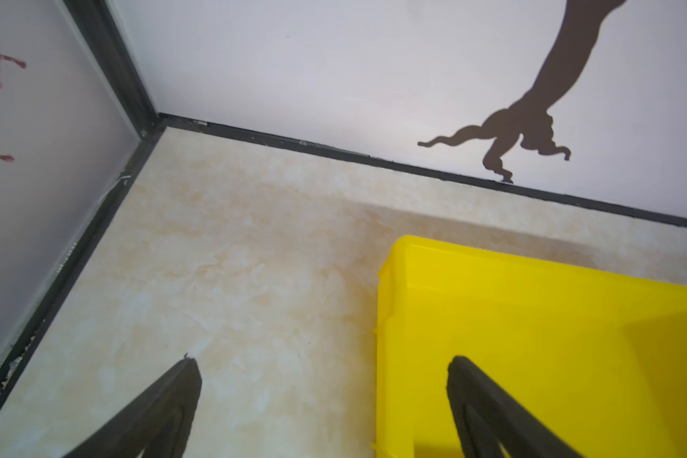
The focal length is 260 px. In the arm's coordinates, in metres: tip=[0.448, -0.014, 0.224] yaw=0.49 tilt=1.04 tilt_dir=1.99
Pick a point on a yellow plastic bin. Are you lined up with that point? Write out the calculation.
Yellow plastic bin: pixel (579, 337)
Going straight down, the gripper lands at: (294, 397)
Error right in the image ≈ 0.356 m
Error up in the image ≈ 0.056 m
Image right, in the arm's axes = (cos(yaw), sin(yaw)) = (cos(0.49), sin(0.49)) = (0.882, 0.471)
Image up, in the arm's axes = (-sin(yaw), cos(yaw)) = (-0.471, 0.882)
Move = error right * image right + error up * image up = 0.356 * (0.882, 0.471) + 0.056 * (-0.471, 0.882) = (0.288, 0.217) m
New position = tip + move = (0.448, -0.014) + (0.288, 0.217) = (0.736, 0.203) m
Length of the move = sqrt(0.288^2 + 0.217^2) = 0.361 m
Lined up (within 0.02 m)? 0.361 >= 0.02, so no
